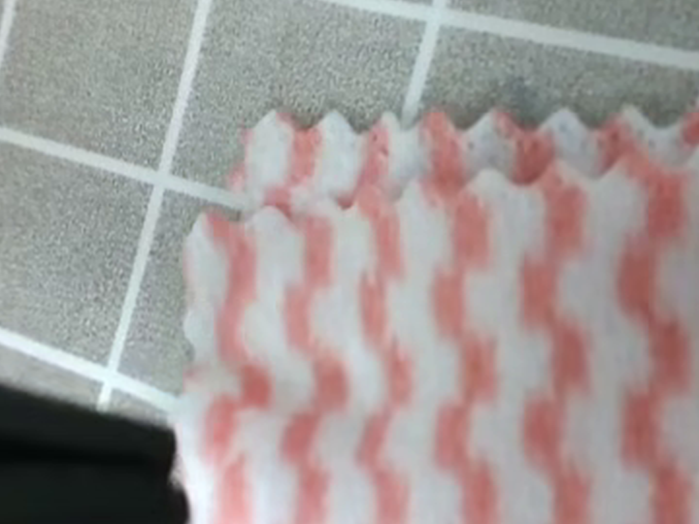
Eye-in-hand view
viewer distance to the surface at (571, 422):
161 mm.
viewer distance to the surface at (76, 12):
243 mm.
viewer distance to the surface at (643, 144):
175 mm.
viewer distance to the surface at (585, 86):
187 mm.
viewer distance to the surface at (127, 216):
231 mm.
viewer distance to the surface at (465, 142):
194 mm.
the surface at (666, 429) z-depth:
155 mm.
